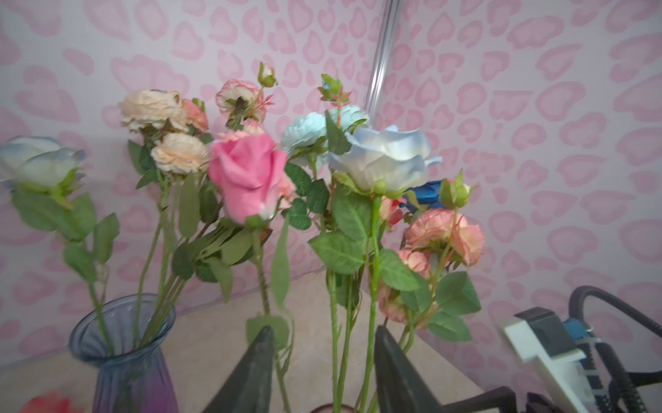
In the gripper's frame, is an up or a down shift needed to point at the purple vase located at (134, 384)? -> Go down.
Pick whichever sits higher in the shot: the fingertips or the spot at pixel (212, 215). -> The spot at pixel (212, 215) is higher in the shot.
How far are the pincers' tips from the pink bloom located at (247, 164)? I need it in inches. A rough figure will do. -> 4 inches.
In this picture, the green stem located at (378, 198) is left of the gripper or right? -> My answer: right.
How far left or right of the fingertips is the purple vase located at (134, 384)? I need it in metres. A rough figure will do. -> That's 0.23 metres left.
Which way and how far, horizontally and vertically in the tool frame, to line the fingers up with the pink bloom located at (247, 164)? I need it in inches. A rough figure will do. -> Move 2 inches left and 2 inches up.
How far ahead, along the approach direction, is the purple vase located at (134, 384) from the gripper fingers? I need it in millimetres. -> About 105 millimetres along the axis.
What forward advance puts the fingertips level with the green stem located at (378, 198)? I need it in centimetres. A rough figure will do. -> That'd be 13 centimetres.
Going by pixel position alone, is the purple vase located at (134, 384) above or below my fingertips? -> The purple vase located at (134, 384) appears below the fingertips in the photo.
